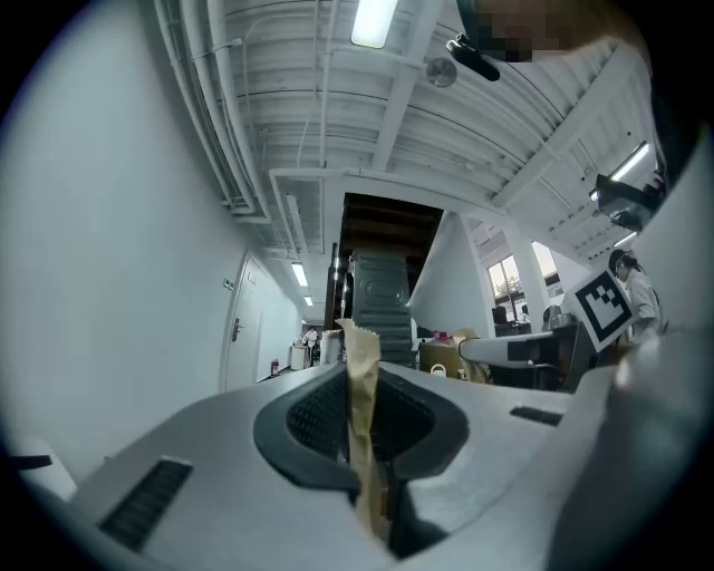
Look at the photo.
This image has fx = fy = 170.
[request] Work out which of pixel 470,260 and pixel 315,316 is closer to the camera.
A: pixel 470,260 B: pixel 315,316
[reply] A: pixel 470,260
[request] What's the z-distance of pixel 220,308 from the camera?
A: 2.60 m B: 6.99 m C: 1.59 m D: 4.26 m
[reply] C: 1.59 m
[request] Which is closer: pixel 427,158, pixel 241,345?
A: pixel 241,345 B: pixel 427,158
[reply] B: pixel 427,158
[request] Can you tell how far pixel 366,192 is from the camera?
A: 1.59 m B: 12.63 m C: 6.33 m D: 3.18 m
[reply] A: 1.59 m
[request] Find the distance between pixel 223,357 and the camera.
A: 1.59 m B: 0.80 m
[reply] A: 1.59 m
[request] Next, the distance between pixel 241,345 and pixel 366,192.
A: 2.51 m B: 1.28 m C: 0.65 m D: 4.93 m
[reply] A: 2.51 m
